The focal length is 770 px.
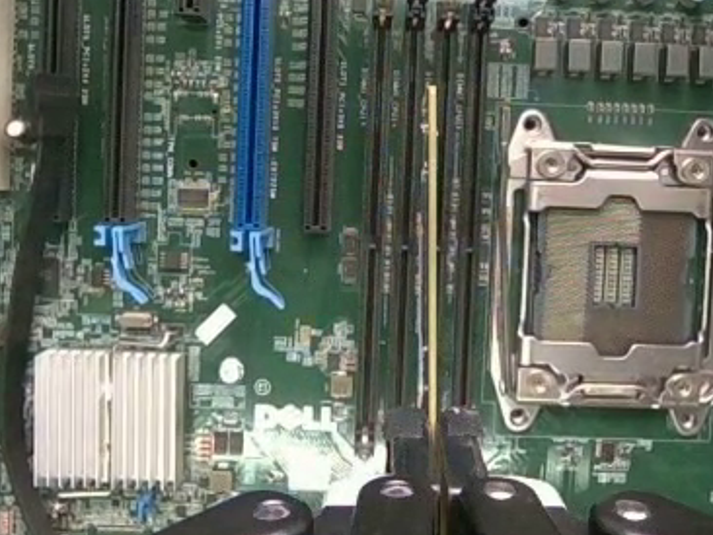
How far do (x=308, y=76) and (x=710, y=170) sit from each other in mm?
130

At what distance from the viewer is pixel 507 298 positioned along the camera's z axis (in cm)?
24.4

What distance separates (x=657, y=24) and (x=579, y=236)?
72 millimetres

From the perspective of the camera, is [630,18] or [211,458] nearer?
[630,18]

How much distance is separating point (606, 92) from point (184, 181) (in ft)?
0.451

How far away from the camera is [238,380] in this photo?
25.1cm

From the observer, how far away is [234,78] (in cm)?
24.0

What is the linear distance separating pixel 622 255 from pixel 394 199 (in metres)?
0.075

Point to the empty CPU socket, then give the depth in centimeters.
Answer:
(612,257), 24.2 centimeters

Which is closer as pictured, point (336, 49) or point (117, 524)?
point (336, 49)

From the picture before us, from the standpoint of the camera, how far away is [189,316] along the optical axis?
0.249 m

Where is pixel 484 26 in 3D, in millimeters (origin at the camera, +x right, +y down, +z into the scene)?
(40, -75, 230)

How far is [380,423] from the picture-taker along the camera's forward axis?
25.0 cm

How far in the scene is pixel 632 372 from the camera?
0.244m

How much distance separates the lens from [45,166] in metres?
0.224

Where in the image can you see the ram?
(433, 310)

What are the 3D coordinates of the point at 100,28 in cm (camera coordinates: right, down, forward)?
(-8.1, -7.6, 23.9)

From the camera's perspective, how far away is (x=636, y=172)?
23.7 centimetres
